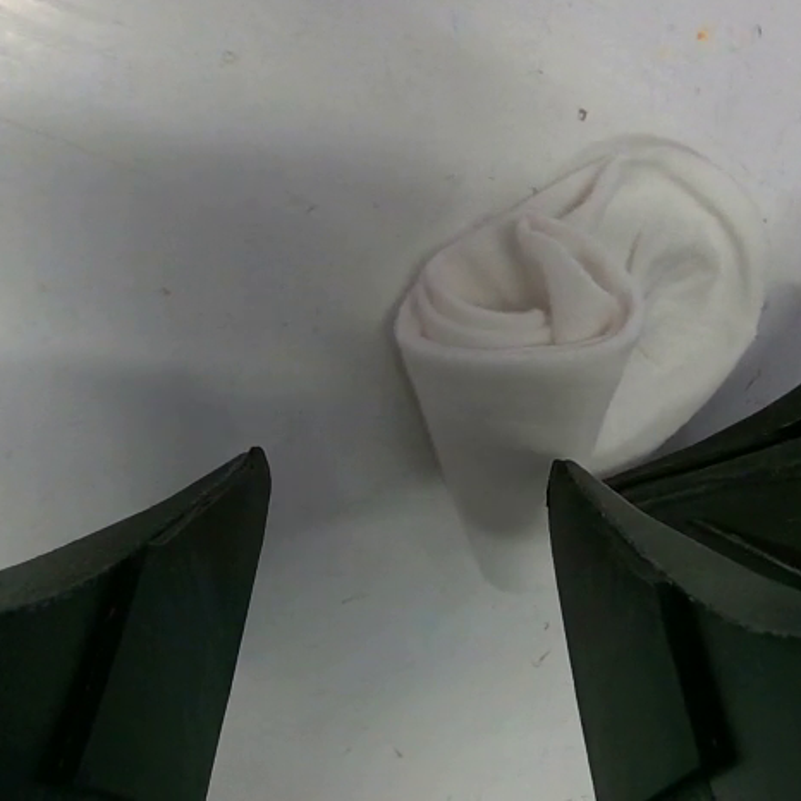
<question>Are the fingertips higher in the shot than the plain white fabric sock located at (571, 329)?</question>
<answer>no</answer>
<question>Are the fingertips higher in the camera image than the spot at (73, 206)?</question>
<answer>no</answer>
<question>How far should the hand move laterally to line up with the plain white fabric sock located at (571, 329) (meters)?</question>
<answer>right by 0.038</answer>
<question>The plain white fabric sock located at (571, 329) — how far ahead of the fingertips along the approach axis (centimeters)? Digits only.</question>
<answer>3.3</answer>
